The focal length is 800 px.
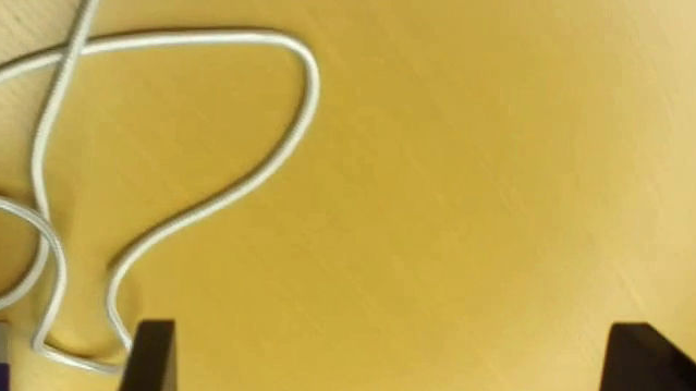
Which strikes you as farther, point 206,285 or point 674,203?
point 674,203

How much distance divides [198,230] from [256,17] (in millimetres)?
119

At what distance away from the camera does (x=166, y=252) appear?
1.412 feet

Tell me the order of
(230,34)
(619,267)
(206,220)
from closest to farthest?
1. (230,34)
2. (206,220)
3. (619,267)

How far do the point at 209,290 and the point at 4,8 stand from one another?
0.19 m

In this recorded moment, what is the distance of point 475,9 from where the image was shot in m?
0.42

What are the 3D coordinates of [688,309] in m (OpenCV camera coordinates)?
(0.233, 0.080, 0.587)

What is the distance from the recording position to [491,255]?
507 millimetres

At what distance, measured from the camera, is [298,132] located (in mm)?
419

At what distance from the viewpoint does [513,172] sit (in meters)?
0.48

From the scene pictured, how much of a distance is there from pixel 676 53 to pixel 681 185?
0.09 m

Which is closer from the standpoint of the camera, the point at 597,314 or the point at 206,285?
the point at 206,285

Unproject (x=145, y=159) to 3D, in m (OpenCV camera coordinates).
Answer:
(-0.104, -0.019, 0.402)

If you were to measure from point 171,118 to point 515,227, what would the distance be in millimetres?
224

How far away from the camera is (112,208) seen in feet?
1.34

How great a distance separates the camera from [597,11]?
1.472ft

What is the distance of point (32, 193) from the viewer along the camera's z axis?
0.39 metres

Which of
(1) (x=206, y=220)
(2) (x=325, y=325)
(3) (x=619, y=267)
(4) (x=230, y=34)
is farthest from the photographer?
(3) (x=619, y=267)

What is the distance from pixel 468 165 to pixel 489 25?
80 millimetres

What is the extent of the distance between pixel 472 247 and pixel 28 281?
0.26m

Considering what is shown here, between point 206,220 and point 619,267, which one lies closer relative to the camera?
point 206,220

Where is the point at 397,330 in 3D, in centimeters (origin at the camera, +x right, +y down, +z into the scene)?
(3.0, 8.6, 51.2)

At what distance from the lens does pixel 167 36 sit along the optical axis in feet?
1.22
